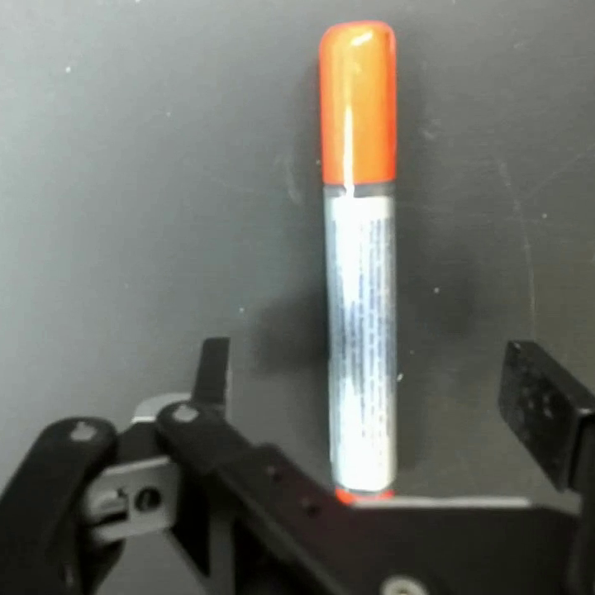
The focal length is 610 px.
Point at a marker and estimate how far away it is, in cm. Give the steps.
Location: (362, 288)
Edge pixels: (325, 260), (395, 260)
Apparent size = 395 - 325 = 70 px
Physical size: about 1.8 cm
Distance from the camera = focal length * physical size / apparent size = 610 * 1.8 / 70 = 15.7 cm
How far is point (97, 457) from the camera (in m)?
0.106
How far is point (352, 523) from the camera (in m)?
0.081
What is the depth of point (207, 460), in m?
0.100
